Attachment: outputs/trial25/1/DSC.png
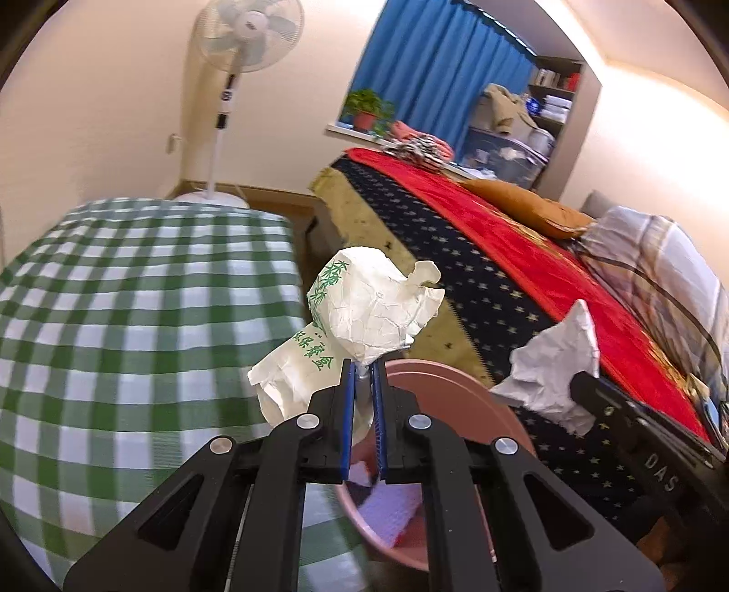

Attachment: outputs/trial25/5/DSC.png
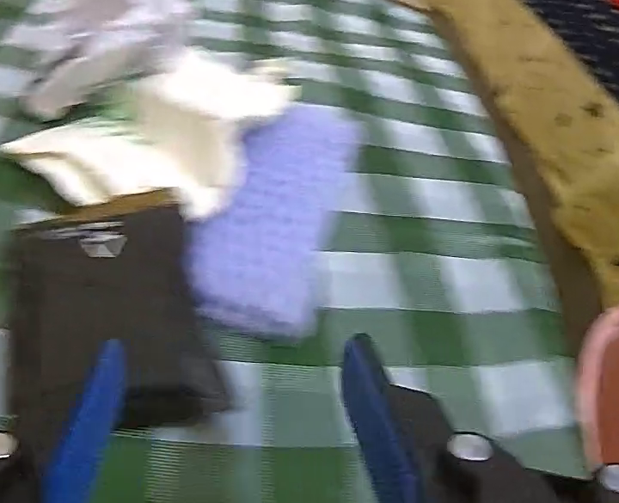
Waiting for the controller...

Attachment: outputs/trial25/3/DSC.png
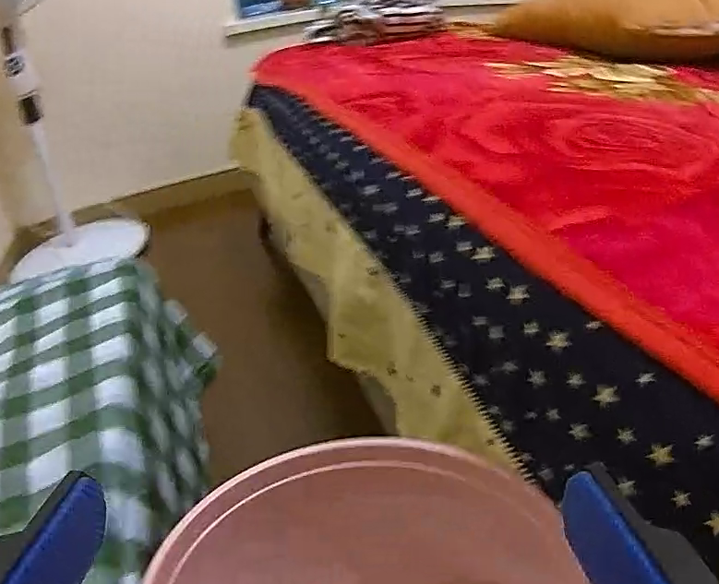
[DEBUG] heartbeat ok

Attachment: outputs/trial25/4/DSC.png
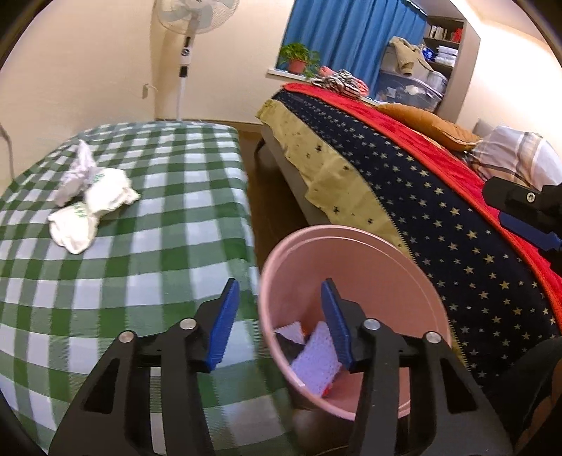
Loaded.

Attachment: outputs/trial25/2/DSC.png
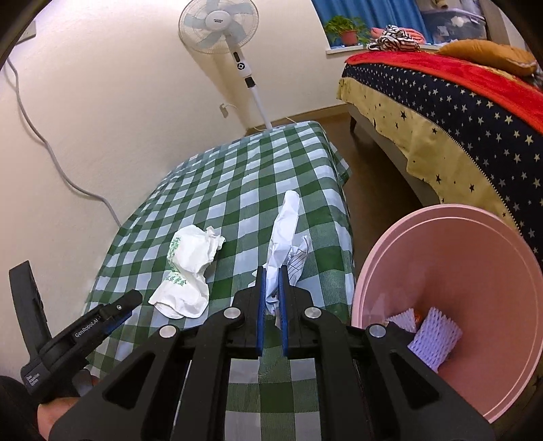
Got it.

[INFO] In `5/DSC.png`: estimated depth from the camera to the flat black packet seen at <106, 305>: 157 mm
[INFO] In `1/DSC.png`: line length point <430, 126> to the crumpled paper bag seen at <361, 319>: 2410 mm
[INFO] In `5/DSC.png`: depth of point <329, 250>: 223 mm
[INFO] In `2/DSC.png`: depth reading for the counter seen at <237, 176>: 382 mm
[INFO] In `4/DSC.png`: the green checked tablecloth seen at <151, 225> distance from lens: 199 mm
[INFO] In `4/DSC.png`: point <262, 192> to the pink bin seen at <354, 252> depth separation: 672 mm
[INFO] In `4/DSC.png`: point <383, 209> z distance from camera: 338 mm
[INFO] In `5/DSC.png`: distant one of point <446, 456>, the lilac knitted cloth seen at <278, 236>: the lilac knitted cloth seen at <278, 236>
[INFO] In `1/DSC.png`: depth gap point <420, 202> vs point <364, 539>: 382 mm
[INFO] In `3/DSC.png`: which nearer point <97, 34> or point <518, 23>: point <518, 23>
